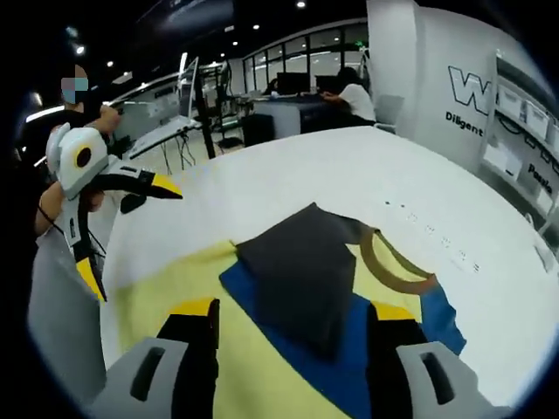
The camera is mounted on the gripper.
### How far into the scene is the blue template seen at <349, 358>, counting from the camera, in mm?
Estimated at 140 millimeters.

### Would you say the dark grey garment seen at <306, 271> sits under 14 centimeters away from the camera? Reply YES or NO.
NO.

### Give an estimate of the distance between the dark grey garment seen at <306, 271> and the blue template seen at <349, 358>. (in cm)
~12 centimeters

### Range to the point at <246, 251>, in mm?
That's 242 millimeters.

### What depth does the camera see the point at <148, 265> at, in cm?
24 centimeters from the camera.

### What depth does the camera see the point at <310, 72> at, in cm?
315 centimeters from the camera.

